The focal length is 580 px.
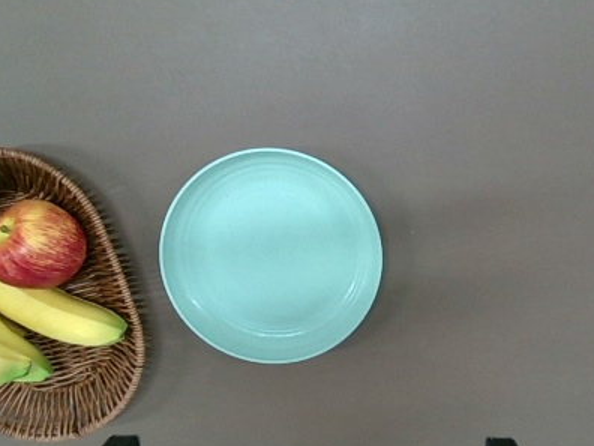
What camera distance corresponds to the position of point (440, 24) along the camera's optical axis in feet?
1.607

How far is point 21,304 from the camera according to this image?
0.521 metres

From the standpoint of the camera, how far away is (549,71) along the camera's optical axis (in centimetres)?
48.9

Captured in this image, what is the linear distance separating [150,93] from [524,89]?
0.328 metres

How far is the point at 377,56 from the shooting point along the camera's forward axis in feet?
1.641

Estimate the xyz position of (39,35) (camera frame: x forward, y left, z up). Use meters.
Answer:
(0.521, 0.220, 0.161)

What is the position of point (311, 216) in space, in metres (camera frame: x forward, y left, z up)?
(0.530, -0.014, 0.005)

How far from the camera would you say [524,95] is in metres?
0.495

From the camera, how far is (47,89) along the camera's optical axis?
0.530 m

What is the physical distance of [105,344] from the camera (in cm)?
52.8

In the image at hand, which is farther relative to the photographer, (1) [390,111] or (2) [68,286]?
(2) [68,286]

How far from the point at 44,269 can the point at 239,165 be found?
0.588 feet

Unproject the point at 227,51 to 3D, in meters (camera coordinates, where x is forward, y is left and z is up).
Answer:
(0.511, 0.059, 0.148)

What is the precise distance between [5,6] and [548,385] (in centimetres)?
60.2

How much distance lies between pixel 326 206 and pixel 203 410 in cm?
24.0

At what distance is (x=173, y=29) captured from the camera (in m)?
0.511

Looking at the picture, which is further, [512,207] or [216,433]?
[216,433]

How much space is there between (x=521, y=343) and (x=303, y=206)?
9.72 inches

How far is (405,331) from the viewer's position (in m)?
0.549

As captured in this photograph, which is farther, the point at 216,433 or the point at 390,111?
the point at 216,433

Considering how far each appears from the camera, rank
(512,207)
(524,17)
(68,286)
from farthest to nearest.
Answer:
(68,286), (512,207), (524,17)

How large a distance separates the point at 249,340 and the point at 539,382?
28.5cm

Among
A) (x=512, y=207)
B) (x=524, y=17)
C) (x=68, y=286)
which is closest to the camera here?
(x=524, y=17)
